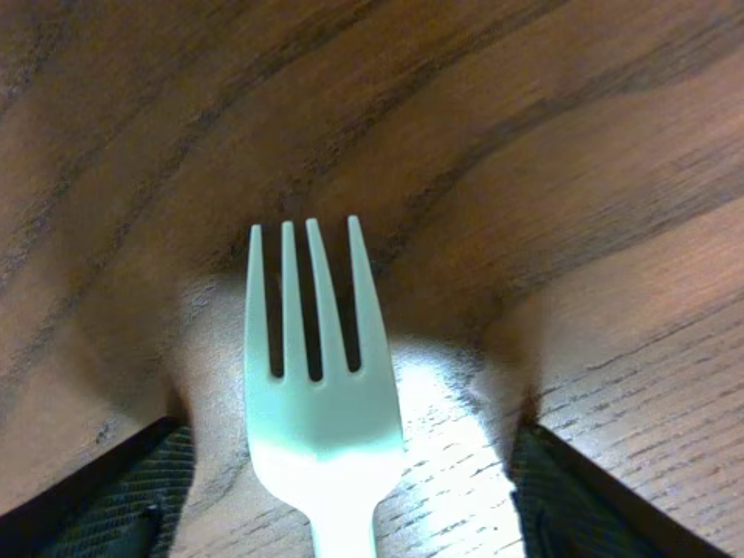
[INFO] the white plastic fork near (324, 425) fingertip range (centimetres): 1.8
